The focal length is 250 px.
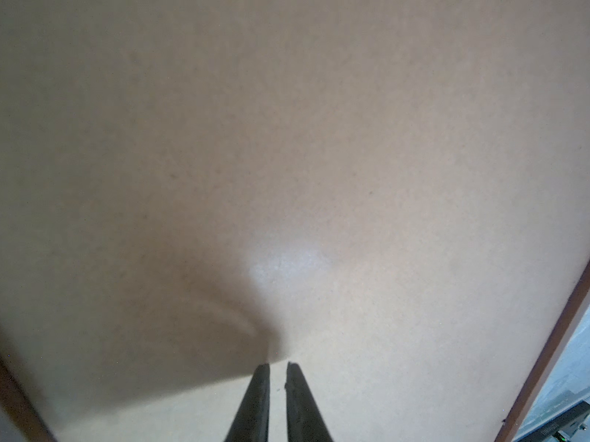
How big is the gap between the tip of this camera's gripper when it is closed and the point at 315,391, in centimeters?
4.1

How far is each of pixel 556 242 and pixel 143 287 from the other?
22.7 centimetres

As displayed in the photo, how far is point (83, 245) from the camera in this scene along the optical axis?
5.9cm

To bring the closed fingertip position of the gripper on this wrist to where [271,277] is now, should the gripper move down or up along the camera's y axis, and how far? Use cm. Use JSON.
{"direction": "up", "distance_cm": 3.6}

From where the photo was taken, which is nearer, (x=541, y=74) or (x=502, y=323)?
(x=541, y=74)

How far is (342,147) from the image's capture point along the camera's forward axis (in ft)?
0.259

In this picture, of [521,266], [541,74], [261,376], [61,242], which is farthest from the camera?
[521,266]

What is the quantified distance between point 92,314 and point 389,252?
0.104m

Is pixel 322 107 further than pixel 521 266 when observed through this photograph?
No

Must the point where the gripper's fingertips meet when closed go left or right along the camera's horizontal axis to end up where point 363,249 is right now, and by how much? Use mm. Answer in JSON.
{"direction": "right", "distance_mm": 33}

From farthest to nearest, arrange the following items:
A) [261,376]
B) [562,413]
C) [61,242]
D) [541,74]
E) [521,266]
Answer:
[562,413], [521,266], [541,74], [261,376], [61,242]

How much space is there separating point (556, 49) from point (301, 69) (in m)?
0.107

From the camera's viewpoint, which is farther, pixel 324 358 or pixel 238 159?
pixel 324 358

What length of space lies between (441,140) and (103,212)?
0.110m

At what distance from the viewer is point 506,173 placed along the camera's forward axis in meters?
0.118

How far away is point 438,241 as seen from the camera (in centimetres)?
11.4

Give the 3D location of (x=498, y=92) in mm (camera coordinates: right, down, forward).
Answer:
(75, -44, 99)

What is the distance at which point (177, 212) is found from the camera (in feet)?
0.215

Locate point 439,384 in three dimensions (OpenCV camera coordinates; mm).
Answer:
(97, 103, 168)

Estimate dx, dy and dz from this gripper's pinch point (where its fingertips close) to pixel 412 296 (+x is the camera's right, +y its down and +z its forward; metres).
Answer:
(0.063, -0.020, 0.030)

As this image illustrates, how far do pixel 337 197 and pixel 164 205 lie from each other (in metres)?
0.053

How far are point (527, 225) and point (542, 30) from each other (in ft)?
0.287

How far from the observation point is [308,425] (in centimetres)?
6.1

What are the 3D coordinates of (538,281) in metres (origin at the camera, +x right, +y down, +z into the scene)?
(0.161, 0.038, 0.172)

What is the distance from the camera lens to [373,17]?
70 millimetres

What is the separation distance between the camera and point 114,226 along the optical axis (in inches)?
2.39

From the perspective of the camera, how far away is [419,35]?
7.7 cm
